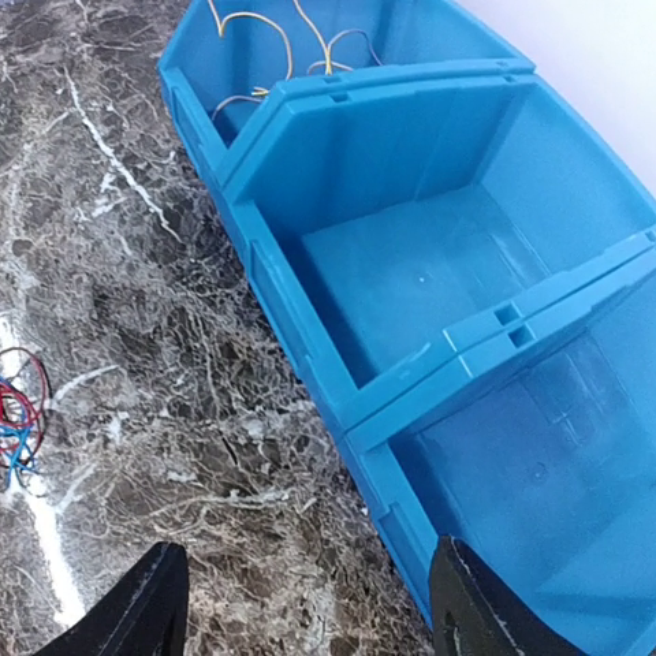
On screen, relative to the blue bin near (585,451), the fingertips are lower.
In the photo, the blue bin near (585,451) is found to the right of the gripper.
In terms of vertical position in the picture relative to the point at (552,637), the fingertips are further up.
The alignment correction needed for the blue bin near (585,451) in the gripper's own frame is 18.8cm right and 10.5cm down.
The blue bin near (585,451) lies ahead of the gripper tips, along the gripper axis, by 14.9cm.
